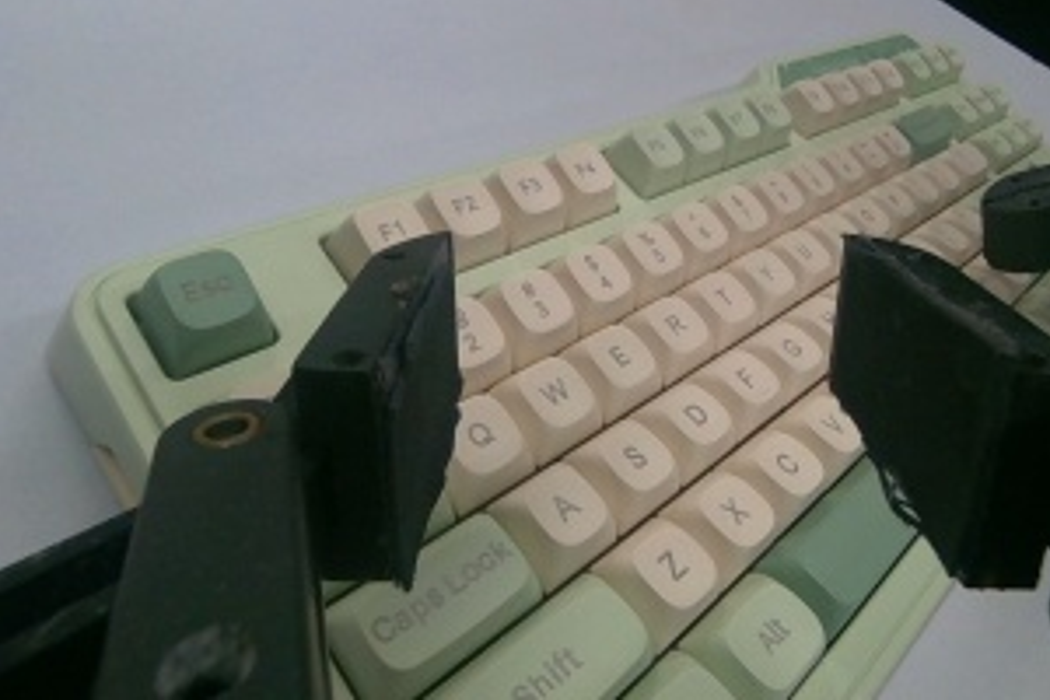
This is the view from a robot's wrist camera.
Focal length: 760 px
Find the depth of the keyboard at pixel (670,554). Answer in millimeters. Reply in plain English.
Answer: Looking through the camera, the keyboard at pixel (670,554) is about 132 mm away.
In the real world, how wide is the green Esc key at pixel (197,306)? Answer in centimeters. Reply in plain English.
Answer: The width of the green Esc key at pixel (197,306) is 1.9 cm.
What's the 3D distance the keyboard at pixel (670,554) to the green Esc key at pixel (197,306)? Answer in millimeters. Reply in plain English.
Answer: The segment joining the keyboard at pixel (670,554) and the green Esc key at pixel (197,306) has a length of 91 mm.
